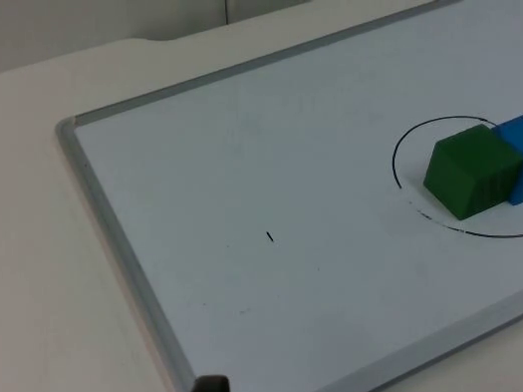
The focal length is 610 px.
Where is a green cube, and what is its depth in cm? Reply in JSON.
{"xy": [474, 167], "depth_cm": 48.0}
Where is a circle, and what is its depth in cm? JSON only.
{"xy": [496, 218], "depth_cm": 51.0}
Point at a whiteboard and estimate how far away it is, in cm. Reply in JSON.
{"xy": [293, 274], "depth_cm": 48.2}
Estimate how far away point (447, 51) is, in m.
0.674
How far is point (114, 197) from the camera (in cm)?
54.8
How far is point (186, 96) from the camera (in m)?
0.642
